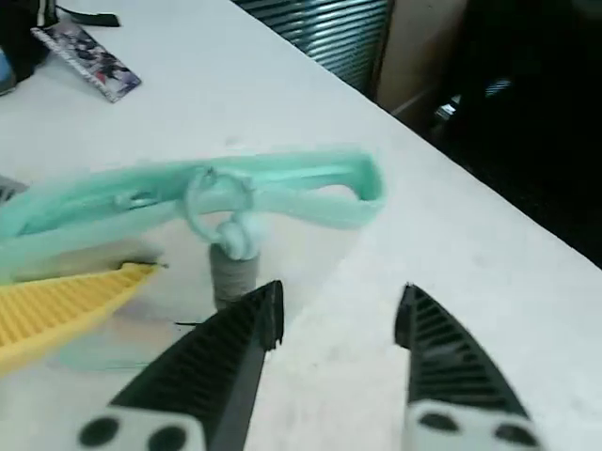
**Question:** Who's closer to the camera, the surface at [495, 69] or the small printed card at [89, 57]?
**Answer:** The small printed card at [89, 57] is in front.

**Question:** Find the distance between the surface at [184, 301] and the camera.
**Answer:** 331 millimeters, roughly.

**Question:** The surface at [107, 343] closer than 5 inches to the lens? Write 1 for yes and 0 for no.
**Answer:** 0

